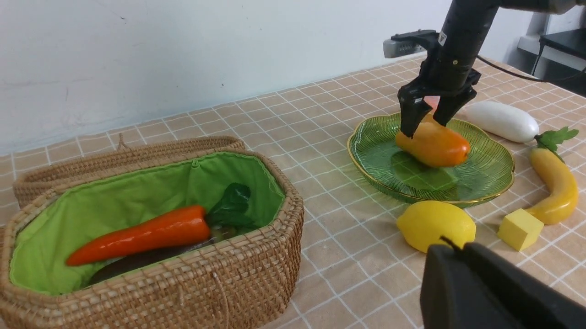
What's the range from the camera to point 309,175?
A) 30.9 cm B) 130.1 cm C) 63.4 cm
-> C)
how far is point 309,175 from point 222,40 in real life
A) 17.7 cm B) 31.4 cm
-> B)
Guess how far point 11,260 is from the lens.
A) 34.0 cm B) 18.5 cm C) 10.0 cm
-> A)
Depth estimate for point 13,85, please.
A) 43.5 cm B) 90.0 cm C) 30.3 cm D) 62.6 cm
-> D)
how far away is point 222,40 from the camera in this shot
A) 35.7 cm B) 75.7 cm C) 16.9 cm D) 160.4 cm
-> B)
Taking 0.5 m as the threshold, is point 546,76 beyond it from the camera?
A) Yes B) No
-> A)
